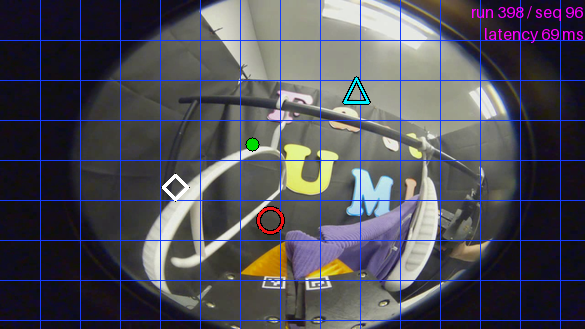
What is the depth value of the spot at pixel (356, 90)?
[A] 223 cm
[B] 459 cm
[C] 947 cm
A
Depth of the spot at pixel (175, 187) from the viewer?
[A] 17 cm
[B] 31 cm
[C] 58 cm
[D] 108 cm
C
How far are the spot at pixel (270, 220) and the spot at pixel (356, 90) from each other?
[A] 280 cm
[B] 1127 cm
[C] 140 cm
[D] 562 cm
A
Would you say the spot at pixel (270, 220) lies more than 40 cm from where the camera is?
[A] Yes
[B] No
A
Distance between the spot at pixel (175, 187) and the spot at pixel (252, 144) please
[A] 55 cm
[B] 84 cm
A
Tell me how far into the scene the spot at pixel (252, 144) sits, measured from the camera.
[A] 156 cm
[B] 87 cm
B
